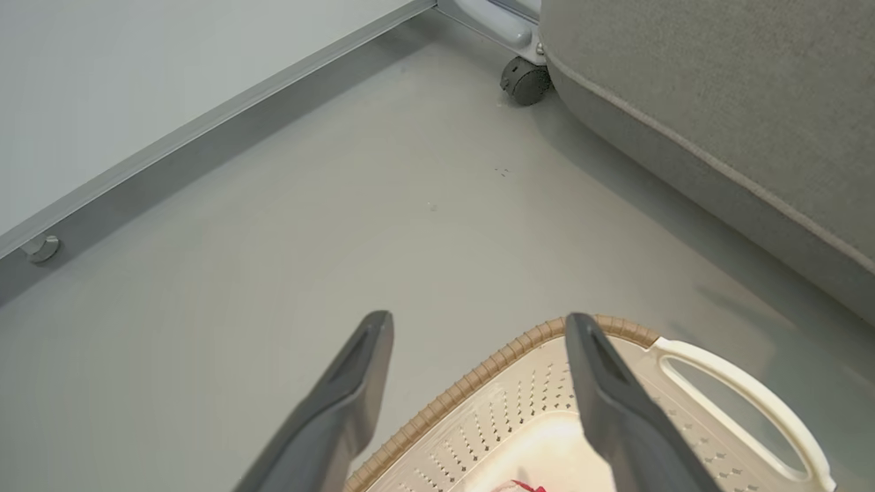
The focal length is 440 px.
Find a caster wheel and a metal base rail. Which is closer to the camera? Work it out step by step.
Caster wheel: at (525, 79), depth ~ 53.2 cm
Metal base rail: at (118, 175), depth ~ 44.9 cm
Compare the depths: 44.9 < 53.2
Closer: metal base rail
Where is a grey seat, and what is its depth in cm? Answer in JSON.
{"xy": [784, 115], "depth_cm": 29.7}
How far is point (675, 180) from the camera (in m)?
0.426
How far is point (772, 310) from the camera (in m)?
0.416
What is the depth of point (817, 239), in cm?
33.8
